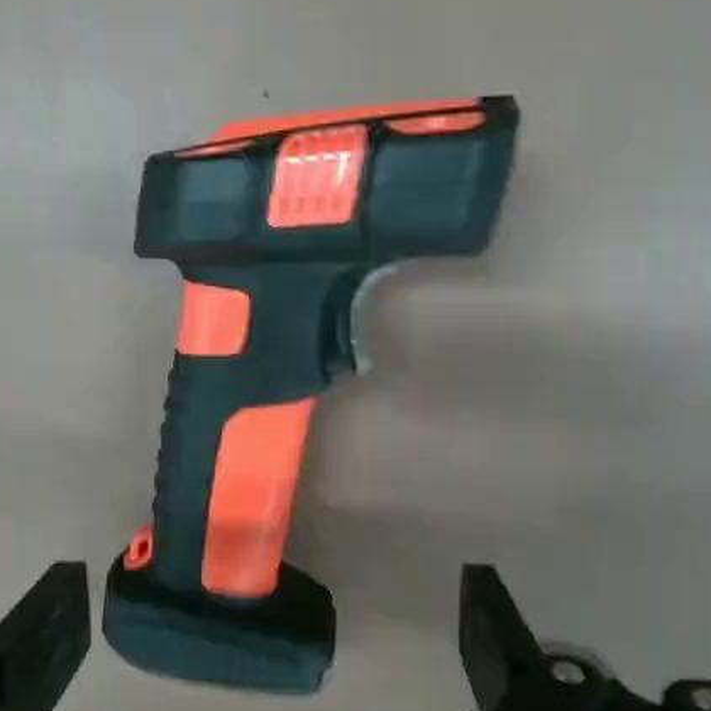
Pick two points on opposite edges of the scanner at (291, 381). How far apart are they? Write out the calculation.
Actual span ≈ 16.6 cm
Opposite edges: (241, 687), (337, 110)
Apparent span = sqrt((337 - 241)^2 + (687 - 110)^2) = 585 px
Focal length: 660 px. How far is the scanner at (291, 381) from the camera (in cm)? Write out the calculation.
Distance from the camera = focal length * actual span / apparent span = 660 * 16.6 / 585 = 18.7 cm
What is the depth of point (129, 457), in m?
0.235
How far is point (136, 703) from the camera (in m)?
0.248
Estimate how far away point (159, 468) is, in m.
0.193
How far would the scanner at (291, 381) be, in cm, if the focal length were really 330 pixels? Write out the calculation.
Distance from the camera = focal length * actual span / apparent span = 330 * 16.6 / 585 = 9.4 cm
